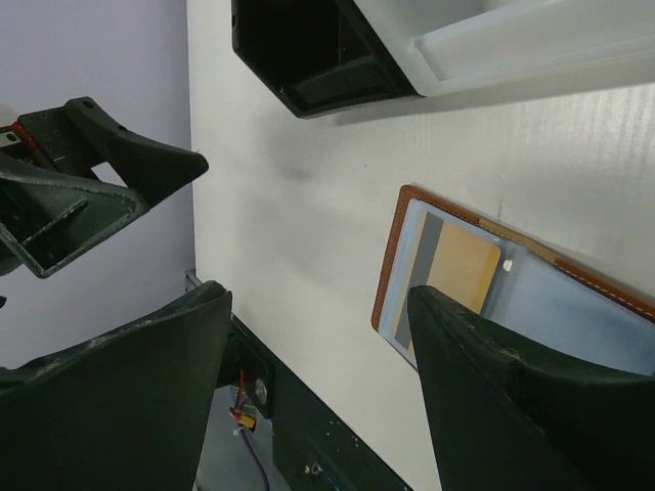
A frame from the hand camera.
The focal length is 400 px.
Camera-to-spot at pixel <70, 314> range? Answer: I'd estimate 67.9 cm.
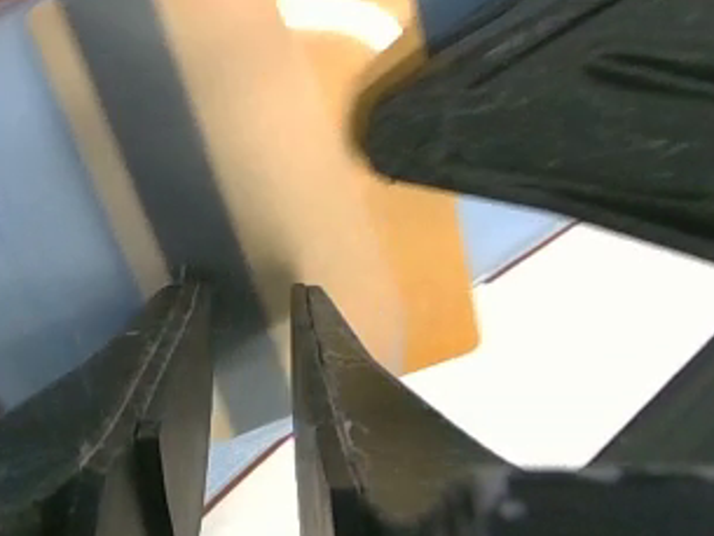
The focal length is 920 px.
Camera-to-spot at pixel <577, 401> range? Answer: I'd estimate 25.1 cm.
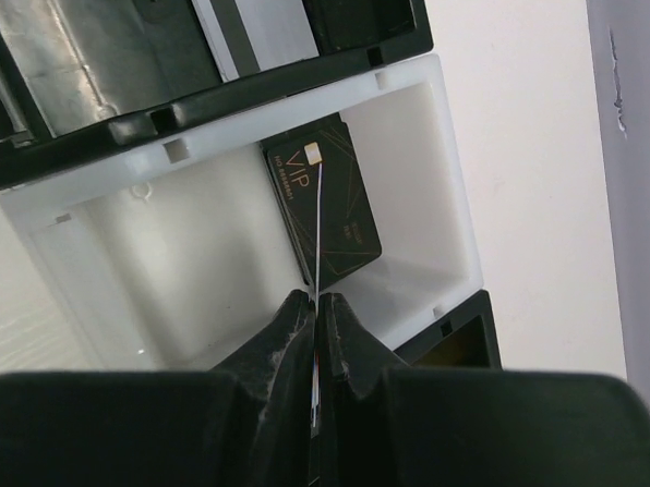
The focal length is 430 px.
Camera-to-spot at pixel <398, 283> range? Answer: I'd estimate 23.6 cm.
